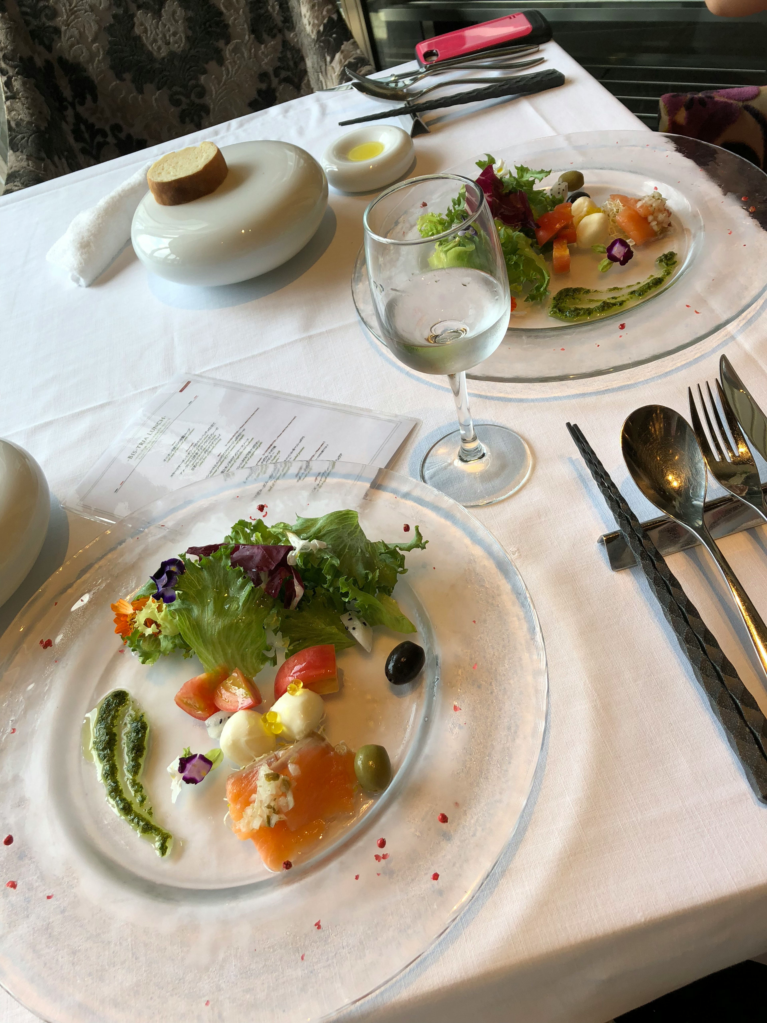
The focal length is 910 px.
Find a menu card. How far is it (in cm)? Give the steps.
Pixel: (227, 441)
Endpoints: (77, 487), (417, 419)
Apparent span = √((417 - 77)² + (487 - 419)²) = 347 px
Actual span ≈ 21.9 cm
Depth = focal length · actual span / apparent span = 910 · 21.9 / 347 = 57.4 cm
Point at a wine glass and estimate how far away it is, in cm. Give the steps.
Pixel: (446, 318)
Endpoints: (418, 180), (486, 502)
Apparent span = √((486 - 418)² + (502 - 180)²) = 329 px
Actual span ≈ 16.7 cm
Depth = focal length · actual span / apparent span = 910 · 16.7 / 329 = 46.2 cm
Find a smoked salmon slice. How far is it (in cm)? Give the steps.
Pixel: (290, 798)
Endpoints: (237, 837), (350, 751)
Apparent span = √((350 - 237)² + (837 - 751)²) = 142 px
Actual span ≈ 6.2 cm
Depth = focal length · actual span / apparent span = 910 · 6.2 / 142 = 39.7 cm
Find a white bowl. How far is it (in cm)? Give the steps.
Pixel: (235, 218)
Endpoints: (143, 263), (323, 175)
Apparent span = √((323 - 143)² + (263 - 175)²) = 200 px
Actual span ≈ 14.6 cm
Depth = focal length · actual span / apparent span = 910 · 14.6 / 200 = 66.4 cm
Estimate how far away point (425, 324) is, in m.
0.466
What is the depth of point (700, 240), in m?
0.587
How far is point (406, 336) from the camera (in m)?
0.461
